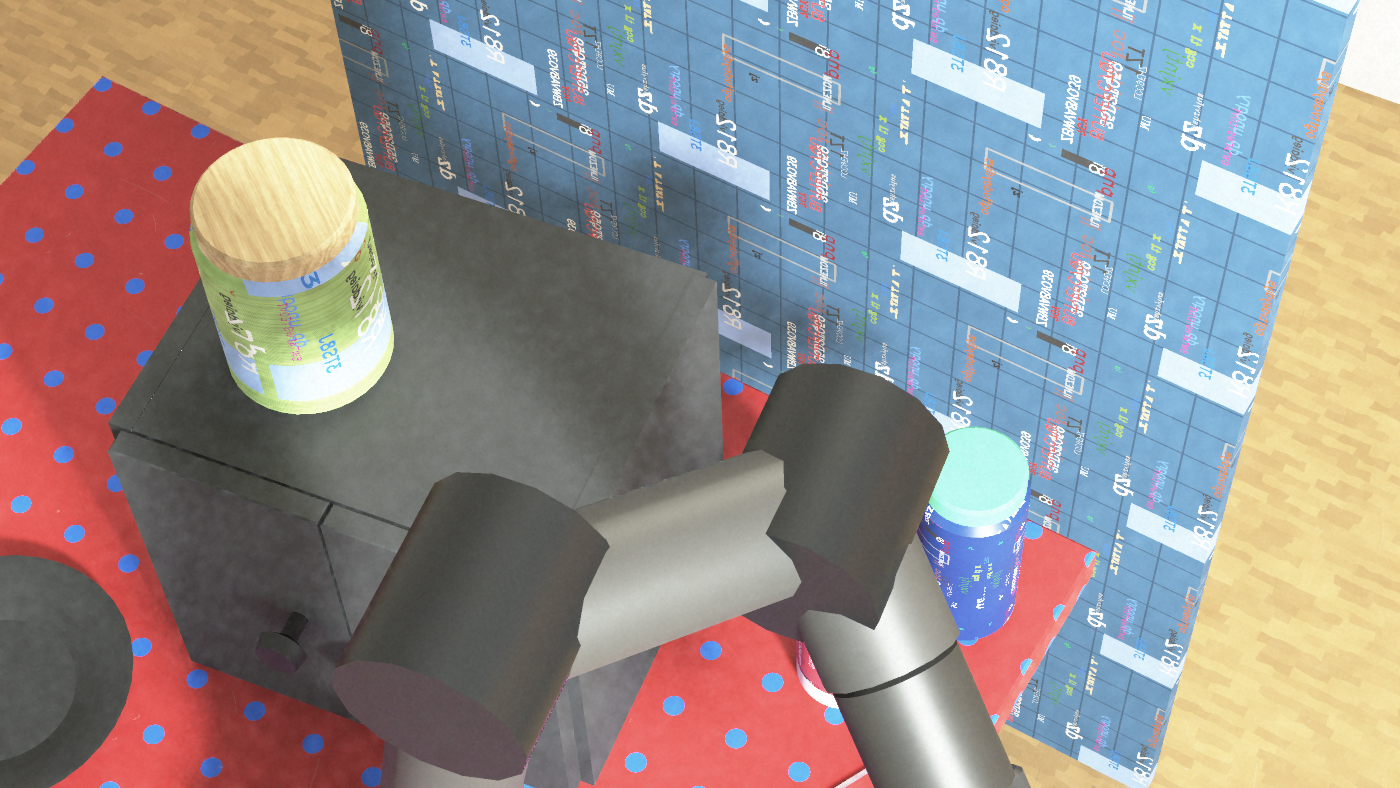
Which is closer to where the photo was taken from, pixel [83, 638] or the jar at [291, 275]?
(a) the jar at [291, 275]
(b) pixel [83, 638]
a

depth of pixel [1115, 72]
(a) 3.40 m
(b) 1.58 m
b

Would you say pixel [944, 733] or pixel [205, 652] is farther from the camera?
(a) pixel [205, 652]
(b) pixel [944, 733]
a

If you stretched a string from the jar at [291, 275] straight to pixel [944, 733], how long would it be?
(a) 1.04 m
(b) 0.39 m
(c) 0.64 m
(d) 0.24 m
b

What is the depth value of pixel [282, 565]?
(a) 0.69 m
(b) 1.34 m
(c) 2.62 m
b

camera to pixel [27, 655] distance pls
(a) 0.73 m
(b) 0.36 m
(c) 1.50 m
c

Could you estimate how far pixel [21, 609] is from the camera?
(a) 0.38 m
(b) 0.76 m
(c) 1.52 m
c

